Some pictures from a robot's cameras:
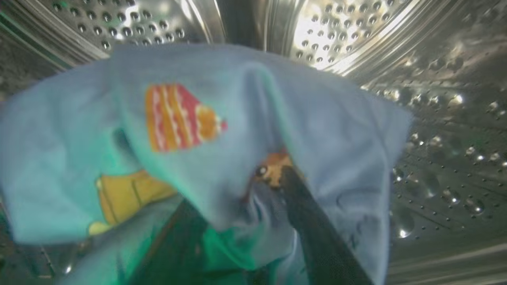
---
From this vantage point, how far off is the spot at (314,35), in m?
0.240 metres
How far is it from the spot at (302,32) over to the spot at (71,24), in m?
0.261 metres
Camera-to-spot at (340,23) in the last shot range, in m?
0.235 metres
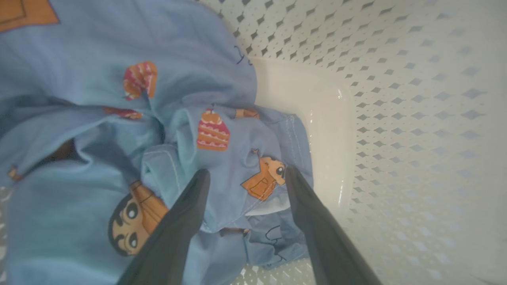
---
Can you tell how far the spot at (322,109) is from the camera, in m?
0.186 metres
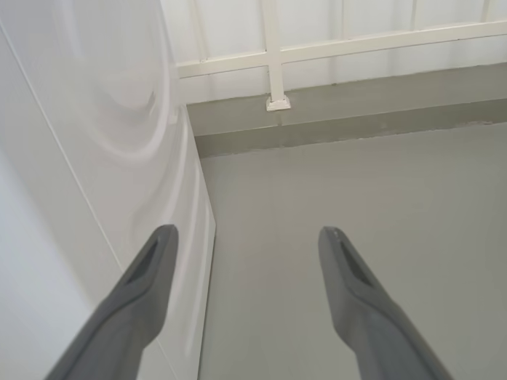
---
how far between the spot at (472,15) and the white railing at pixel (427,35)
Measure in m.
0.143 metres
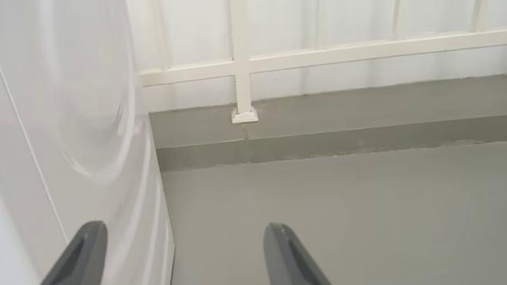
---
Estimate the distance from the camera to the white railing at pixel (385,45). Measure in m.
1.101 metres
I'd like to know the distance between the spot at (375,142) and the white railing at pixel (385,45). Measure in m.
0.242 metres
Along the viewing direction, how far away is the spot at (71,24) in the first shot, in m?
0.201 metres
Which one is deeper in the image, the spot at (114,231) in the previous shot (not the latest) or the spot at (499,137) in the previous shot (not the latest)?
the spot at (499,137) in the previous shot (not the latest)
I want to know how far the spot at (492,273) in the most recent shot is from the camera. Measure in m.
0.683 metres
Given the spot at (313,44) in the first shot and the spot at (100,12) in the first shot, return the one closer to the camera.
the spot at (100,12) in the first shot
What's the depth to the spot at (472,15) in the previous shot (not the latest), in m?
1.000 metres
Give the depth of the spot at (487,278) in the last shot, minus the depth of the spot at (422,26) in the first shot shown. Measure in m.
0.451 metres
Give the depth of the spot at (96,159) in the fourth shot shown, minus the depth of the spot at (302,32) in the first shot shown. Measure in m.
0.138 metres
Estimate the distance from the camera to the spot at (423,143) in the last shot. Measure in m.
1.053 metres
